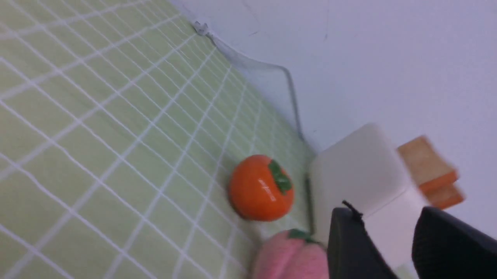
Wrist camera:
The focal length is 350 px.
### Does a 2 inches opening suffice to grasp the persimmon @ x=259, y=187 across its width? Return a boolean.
false

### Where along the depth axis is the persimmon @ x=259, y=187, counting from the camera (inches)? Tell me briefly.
The depth is 14.8 inches.

